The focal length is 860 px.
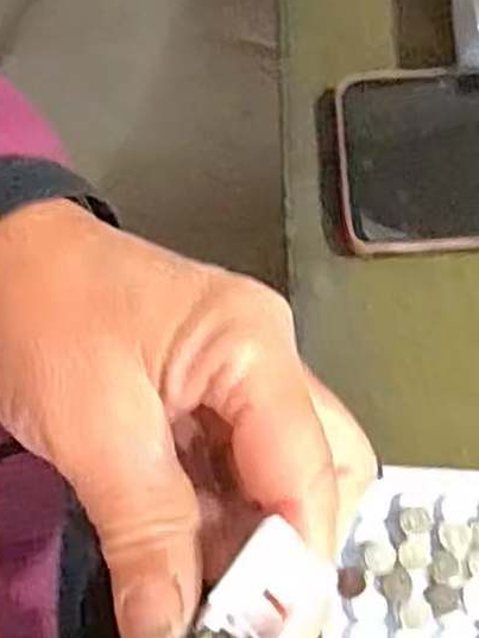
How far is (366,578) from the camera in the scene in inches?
12.25

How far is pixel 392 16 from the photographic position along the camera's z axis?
362mm

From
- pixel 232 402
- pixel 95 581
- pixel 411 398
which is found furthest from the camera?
pixel 95 581

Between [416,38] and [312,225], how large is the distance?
9.3 centimetres

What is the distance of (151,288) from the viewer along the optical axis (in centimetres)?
20.6

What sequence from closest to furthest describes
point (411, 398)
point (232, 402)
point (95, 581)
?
1. point (232, 402)
2. point (411, 398)
3. point (95, 581)

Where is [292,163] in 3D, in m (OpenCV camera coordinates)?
(0.023, -0.067, 0.362)

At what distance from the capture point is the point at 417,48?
358mm

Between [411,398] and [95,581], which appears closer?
[411,398]

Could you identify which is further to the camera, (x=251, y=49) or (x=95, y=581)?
(x=251, y=49)

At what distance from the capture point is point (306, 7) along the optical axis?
0.37 meters

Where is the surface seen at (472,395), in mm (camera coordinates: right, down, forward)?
(93, 30, 338)

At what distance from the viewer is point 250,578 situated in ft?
0.66

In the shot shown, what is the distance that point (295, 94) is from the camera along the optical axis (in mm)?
364

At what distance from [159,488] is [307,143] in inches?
7.73

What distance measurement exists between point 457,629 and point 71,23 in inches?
44.47

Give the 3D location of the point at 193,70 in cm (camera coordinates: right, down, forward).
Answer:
(-6.4, -35.1, 119.2)

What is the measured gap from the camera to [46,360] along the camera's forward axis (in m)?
0.21

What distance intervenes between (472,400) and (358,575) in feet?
0.27

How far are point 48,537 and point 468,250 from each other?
0.737 ft

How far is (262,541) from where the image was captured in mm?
197

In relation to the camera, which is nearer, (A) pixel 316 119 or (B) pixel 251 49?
(A) pixel 316 119

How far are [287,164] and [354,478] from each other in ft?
0.54
